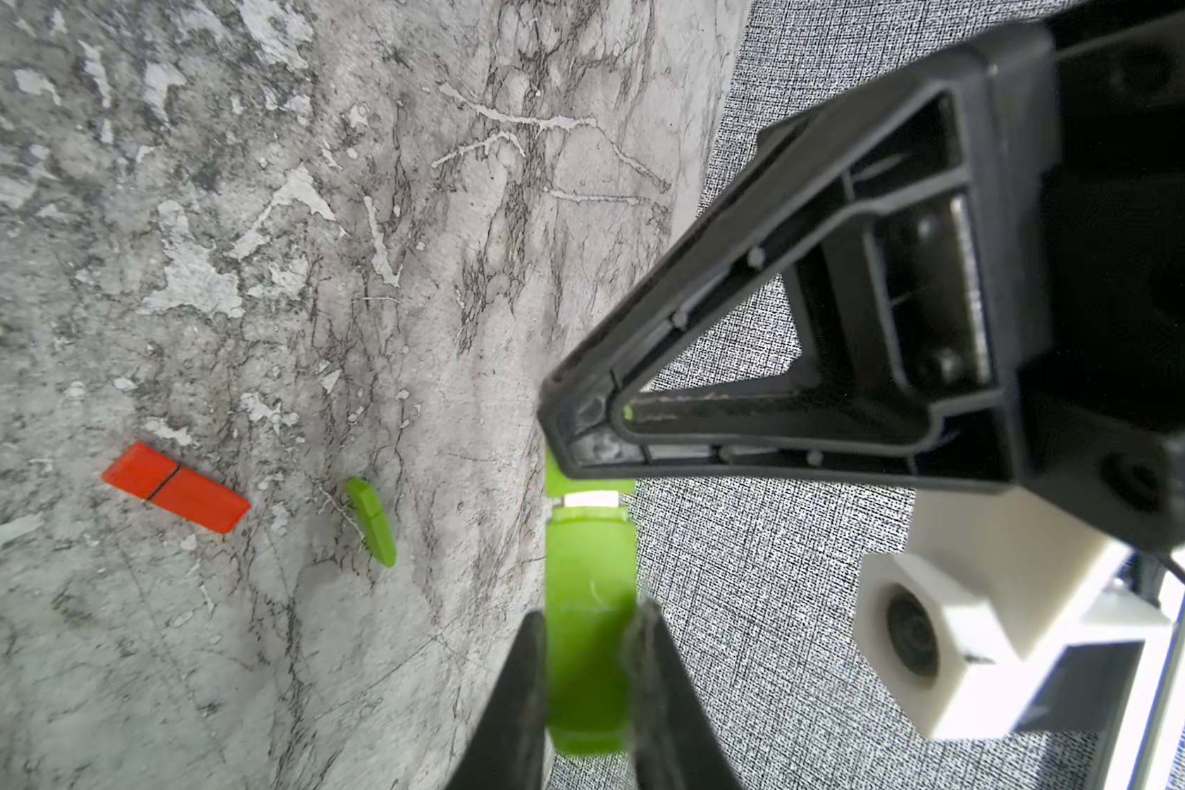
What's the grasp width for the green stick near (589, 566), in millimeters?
17 mm.
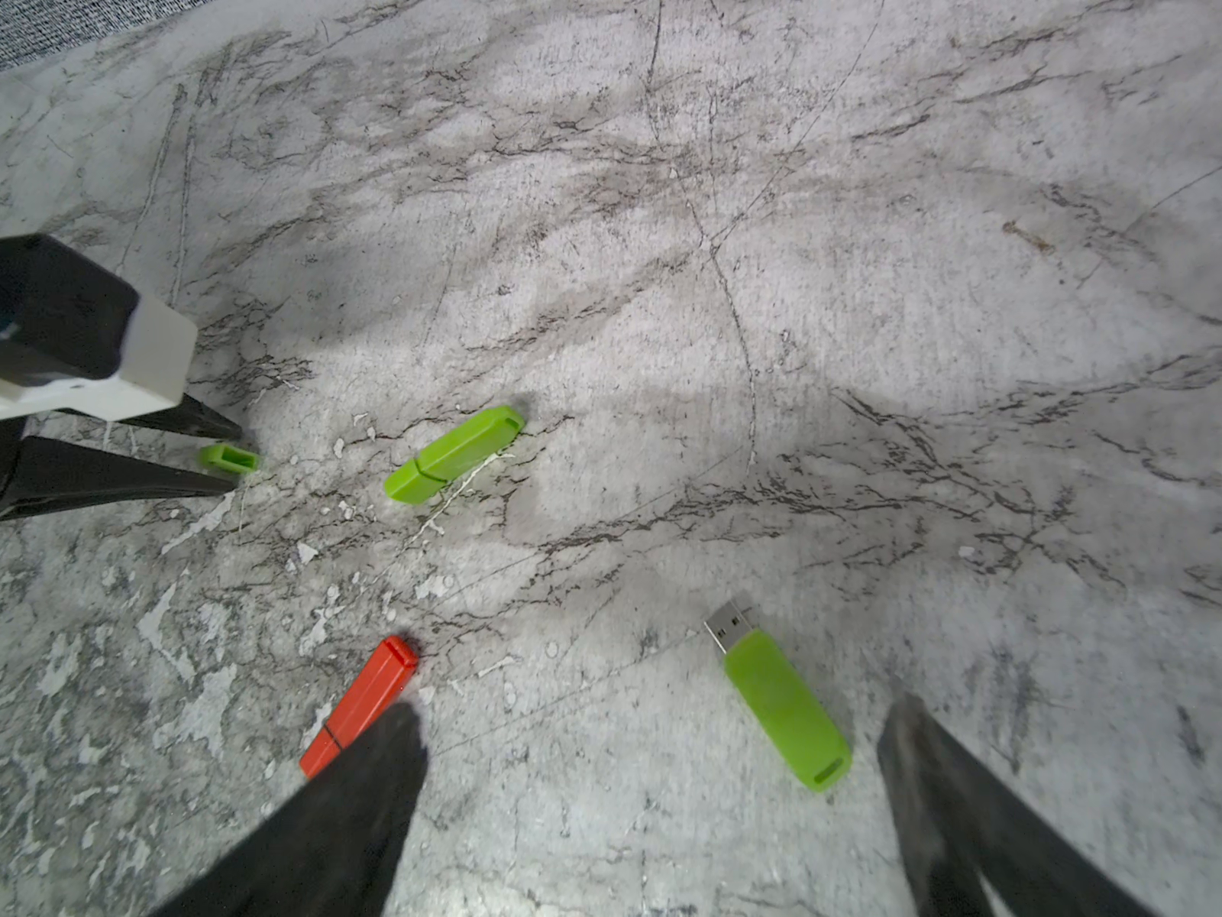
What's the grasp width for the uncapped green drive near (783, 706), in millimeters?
19 mm.
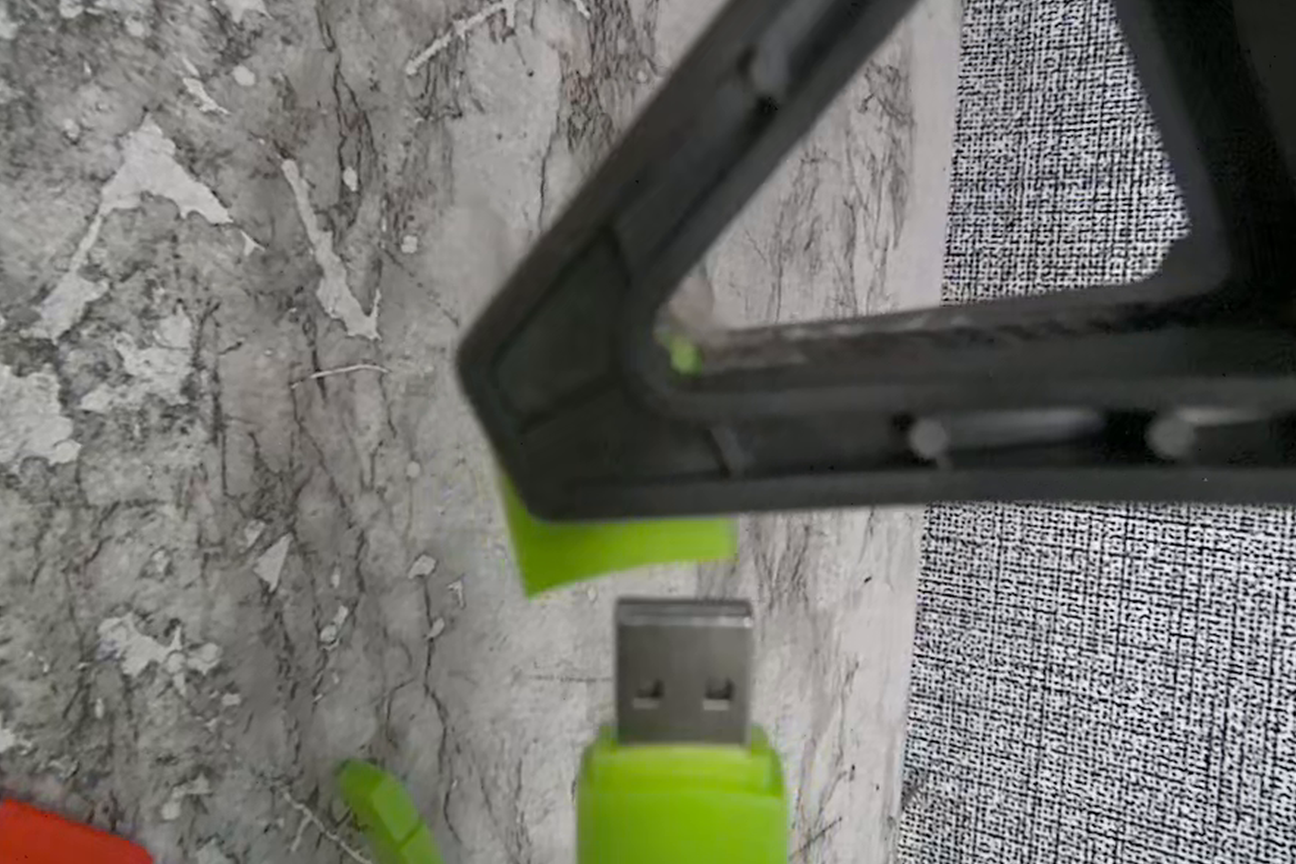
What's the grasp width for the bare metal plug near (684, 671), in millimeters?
12 mm.
